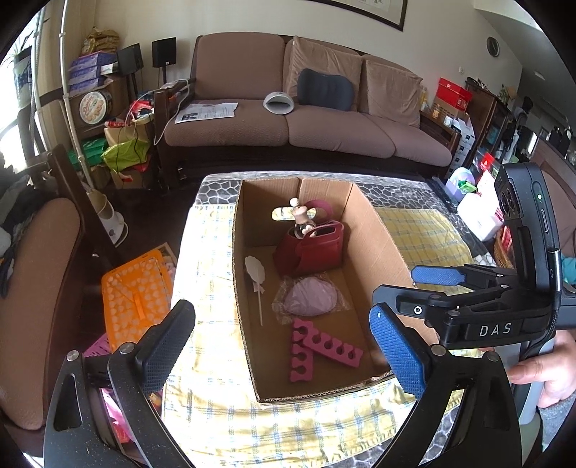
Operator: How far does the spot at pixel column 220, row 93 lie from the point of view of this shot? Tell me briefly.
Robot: Roughly 1201 millimeters.
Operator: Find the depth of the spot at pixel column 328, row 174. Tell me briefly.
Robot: 652 millimeters from the camera.
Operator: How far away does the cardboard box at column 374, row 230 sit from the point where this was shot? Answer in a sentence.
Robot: It's about 298 millimeters away.
